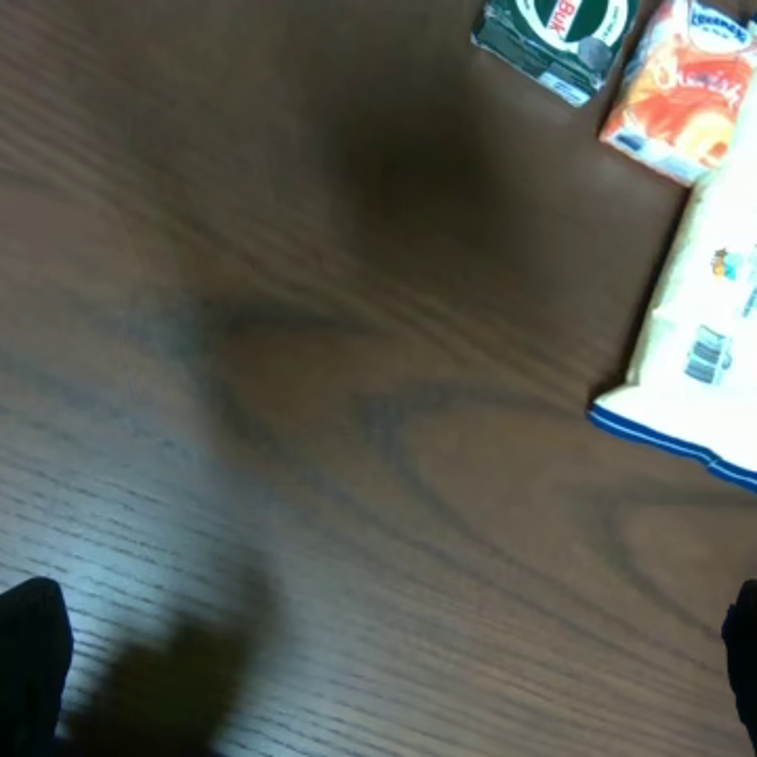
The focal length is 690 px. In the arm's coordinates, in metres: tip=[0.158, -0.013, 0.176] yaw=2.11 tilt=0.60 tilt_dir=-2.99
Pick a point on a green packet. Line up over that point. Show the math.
Green packet: at (558, 38)
Where the gripper would land: (272, 504)
Error right in the picture ~ 0.114 m
Error up in the picture ~ 0.198 m
Picture right, in the arm's axes = (cos(yaw), sin(yaw)) = (cos(2.11), sin(2.11)) = (-0.513, 0.858)
Picture up, in the arm's axes = (-sin(yaw), cos(yaw)) = (-0.858, -0.513)
Move = error right * picture right + error up * picture up = 0.114 * (-0.513, 0.858) + 0.198 * (-0.858, -0.513) = (-0.228, -0.004) m
Goal = tip + move = (0.158, -0.013) + (-0.228, -0.004) = (-0.070, -0.017) m
Length of the move = sqrt((-0.228)**2 + (-0.004)**2) = 0.228 m
Lined up to begin with (within 0.02 m)? 0.228 >= 0.02, so no
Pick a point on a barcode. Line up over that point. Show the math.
Barcode: at (707, 350)
Where the gripper would land: (272, 504)
Error right in the picture ~ 0.183 m
Error up in the picture ~ 0.066 m
Picture right, in the arm's axes = (cos(yaw), sin(yaw)) = (cos(2.11), sin(2.11)) = (-0.513, 0.858)
Picture up, in the arm's axes = (-sin(yaw), cos(yaw)) = (-0.858, -0.513)
Move = error right * picture right + error up * picture up = 0.183 * (-0.513, 0.858) + 0.066 * (-0.858, -0.513) = (-0.151, 0.123) m
Goal = tip + move = (0.158, -0.013) + (-0.151, 0.123) = (0.007, 0.110) m
Length of the move = sqrt((-0.151)**2 + 0.123**2) = 0.195 m
Lined up to begin with (within 0.02 m)? 0.195 >= 0.02, so no
